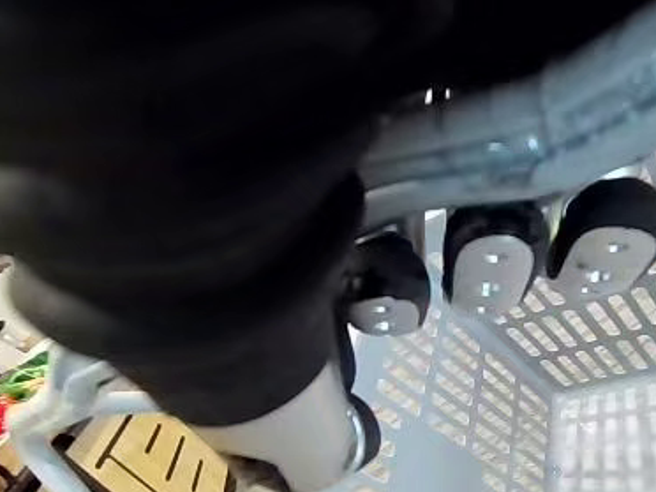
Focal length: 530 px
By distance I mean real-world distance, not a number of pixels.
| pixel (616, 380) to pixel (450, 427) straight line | 5.4 inches. |
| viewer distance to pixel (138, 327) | 2.5 inches. |
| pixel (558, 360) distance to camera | 13.1 inches. |
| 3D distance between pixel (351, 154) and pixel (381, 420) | 8.0 inches. |
